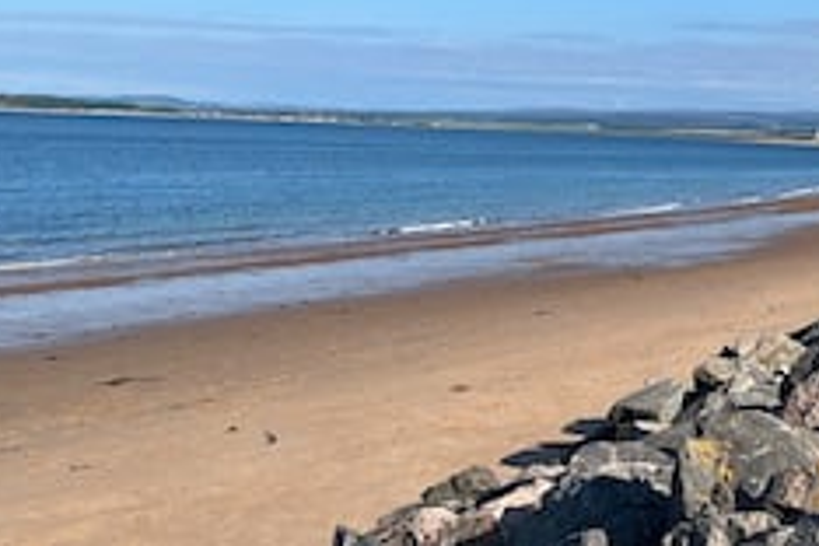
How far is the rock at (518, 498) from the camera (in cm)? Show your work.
Endpoints: (480, 509), (555, 485)
True size ≈ 31.0 cm
Size in the image = √((555 − 480)² + (509 − 485)²) = 79 px
Focal length ≈ 1680 px
Depth = focal length × true size ÷ size in the image = 1680 × 31.0 ÷ 79 = 659.2 cm
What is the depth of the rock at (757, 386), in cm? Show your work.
Endpoints: (725, 388), (780, 388)
True size ≈ 29.8 cm
Size in the image = 780 − 725 = 55 px
Depth = focal length × true size ÷ size in the image = 1680 × 29.8 ÷ 55 = 910.3 cm
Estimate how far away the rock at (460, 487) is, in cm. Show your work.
Endpoints: (422, 502), (497, 472)
True size ≈ 35.8 cm
Size in the image = √((497 − 422)² + (502 − 472)²) = 81 px
Depth = focal length × true size ÷ size in the image = 1680 × 35.8 ÷ 81 = 742.5 cm
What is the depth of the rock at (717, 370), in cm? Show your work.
Endpoints: (692, 377), (740, 366)
True size ≈ 28.6 cm
Size in the image = √((740 − 692)² + (377 − 366)²) = 49 px
Depth = focal length × true size ÷ size in the image = 1680 × 28.6 ÷ 49 = 980.6 cm
